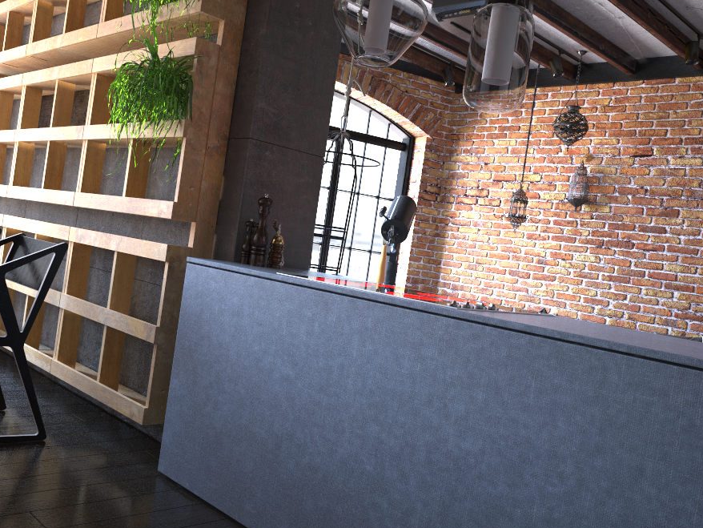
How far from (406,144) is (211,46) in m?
4.15

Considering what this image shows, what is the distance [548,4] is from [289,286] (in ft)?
10.5

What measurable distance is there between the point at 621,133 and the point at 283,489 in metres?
4.40

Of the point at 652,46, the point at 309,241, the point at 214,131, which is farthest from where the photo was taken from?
the point at 652,46

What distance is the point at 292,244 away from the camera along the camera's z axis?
3.06 meters

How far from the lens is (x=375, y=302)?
201 centimetres

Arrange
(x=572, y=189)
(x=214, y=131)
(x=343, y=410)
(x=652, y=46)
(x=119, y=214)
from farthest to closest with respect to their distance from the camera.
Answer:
(x=572, y=189), (x=652, y=46), (x=119, y=214), (x=214, y=131), (x=343, y=410)

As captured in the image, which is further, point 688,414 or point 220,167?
point 220,167

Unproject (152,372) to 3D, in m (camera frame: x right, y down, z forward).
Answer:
(-0.79, 0.43, 2.84)

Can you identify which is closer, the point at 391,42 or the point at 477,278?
the point at 391,42

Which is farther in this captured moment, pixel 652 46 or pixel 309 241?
pixel 652 46

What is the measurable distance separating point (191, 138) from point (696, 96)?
13.0ft

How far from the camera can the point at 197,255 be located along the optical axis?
2.91 metres

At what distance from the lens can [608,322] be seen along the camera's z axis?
5460mm

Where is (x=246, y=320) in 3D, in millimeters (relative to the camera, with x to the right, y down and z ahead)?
(-357, 190, 2415)

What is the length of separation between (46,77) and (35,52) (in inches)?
10.3

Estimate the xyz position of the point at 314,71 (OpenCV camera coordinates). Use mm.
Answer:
(-159, -822, 3035)

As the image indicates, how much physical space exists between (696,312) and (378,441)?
3.88m

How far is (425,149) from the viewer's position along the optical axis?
6.65 meters

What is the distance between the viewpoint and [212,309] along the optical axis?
256cm

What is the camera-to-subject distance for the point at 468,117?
6596 millimetres

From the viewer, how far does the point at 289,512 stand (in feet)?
7.13

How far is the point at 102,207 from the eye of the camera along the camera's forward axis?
3260 mm
